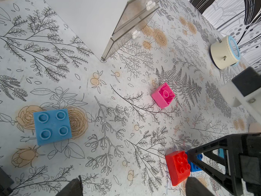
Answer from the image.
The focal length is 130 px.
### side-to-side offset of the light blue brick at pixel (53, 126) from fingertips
0.083 m left.

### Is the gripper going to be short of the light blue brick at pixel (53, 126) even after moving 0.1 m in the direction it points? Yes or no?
No.

